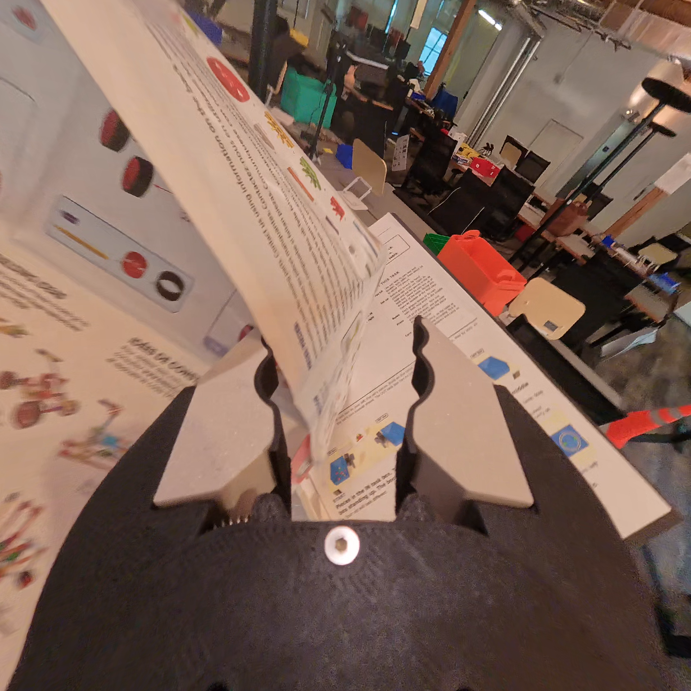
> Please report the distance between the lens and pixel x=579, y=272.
Roughly 202.4 cm.
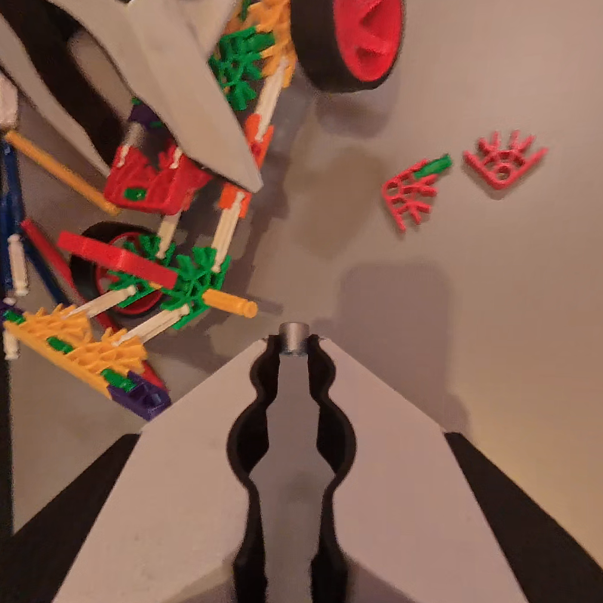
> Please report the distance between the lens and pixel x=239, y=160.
Roughly 17.6 cm.
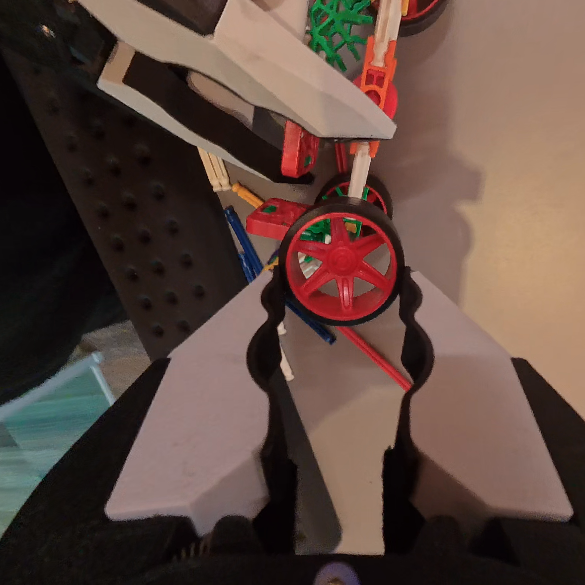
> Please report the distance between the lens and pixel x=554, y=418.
Roughly 7.0 cm.
